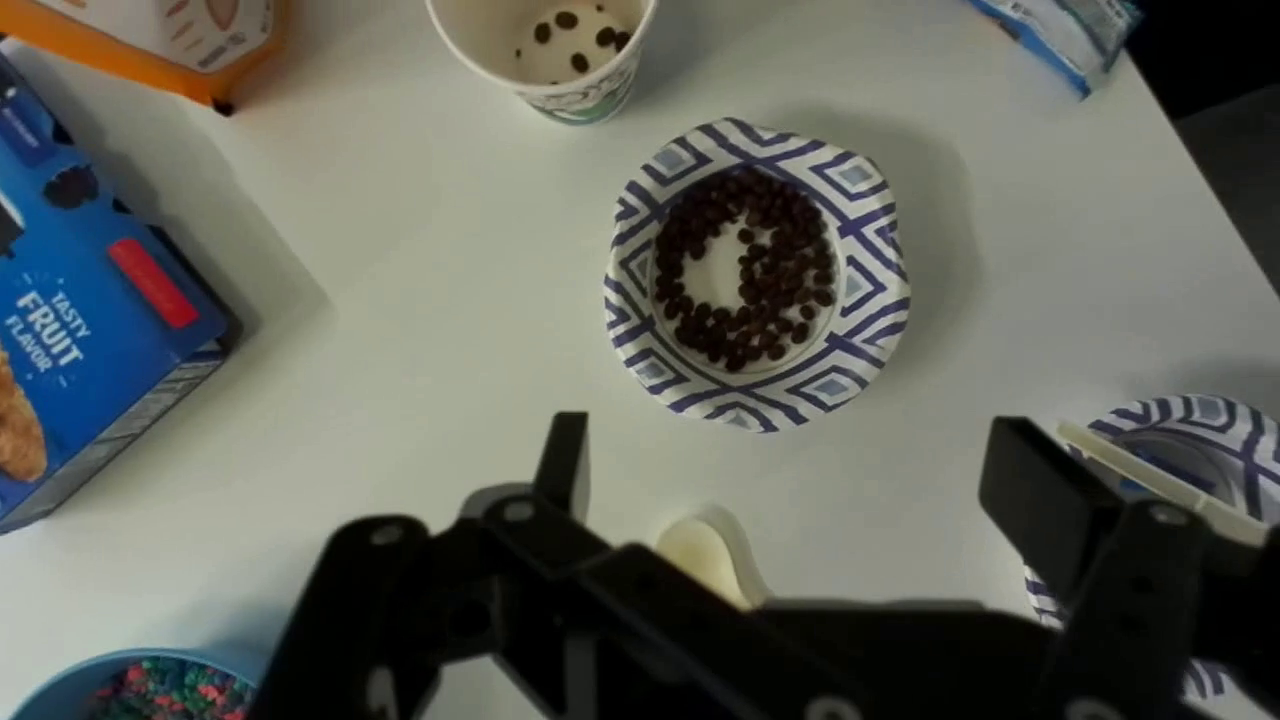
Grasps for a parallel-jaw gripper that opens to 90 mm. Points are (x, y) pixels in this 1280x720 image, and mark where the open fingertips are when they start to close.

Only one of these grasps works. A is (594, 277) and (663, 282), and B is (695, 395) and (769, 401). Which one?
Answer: A

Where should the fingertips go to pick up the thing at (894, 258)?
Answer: [[775, 353], [800, 436]]

